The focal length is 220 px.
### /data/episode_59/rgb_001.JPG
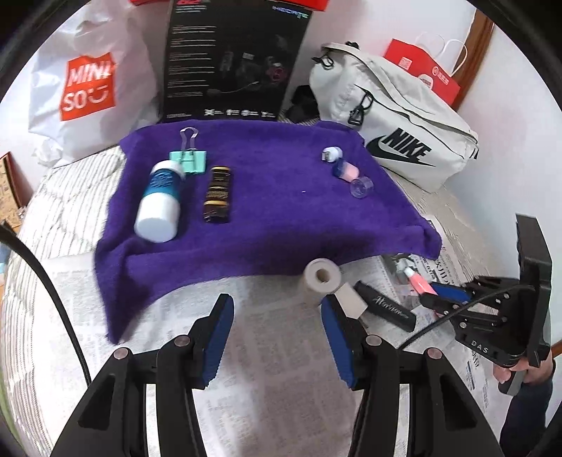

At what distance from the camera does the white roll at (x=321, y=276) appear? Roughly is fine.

17 cm or so.

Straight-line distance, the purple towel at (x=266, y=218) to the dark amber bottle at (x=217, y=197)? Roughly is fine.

That's roughly 5 cm.

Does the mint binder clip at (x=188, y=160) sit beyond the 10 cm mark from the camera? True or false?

true

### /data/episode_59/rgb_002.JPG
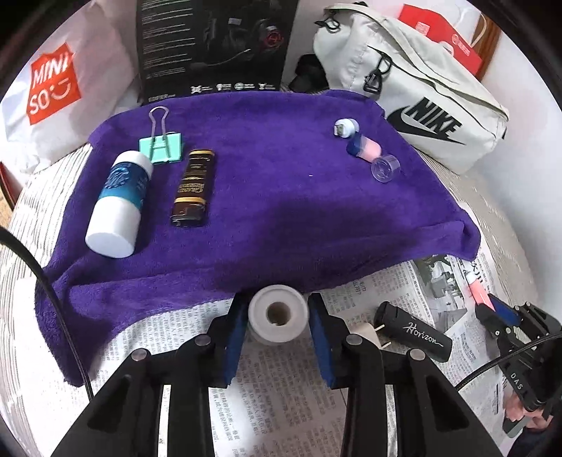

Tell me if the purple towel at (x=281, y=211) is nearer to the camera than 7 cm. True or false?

false

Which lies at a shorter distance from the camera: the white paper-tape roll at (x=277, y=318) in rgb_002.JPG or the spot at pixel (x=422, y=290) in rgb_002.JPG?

I'd say the white paper-tape roll at (x=277, y=318) in rgb_002.JPG.

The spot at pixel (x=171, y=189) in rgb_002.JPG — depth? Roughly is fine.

I'd say 15 cm.

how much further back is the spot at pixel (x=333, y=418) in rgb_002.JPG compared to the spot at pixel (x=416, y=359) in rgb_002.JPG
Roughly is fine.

4 cm behind.

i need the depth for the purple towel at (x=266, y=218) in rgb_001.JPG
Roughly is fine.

Maybe 21 cm.

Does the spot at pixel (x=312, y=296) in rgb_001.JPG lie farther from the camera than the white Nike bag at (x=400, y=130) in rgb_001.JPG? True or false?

false

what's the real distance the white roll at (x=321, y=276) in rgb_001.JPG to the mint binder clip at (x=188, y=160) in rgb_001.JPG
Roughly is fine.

I get 19 cm.

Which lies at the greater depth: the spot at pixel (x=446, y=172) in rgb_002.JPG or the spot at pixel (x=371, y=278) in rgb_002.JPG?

That would be the spot at pixel (x=446, y=172) in rgb_002.JPG.

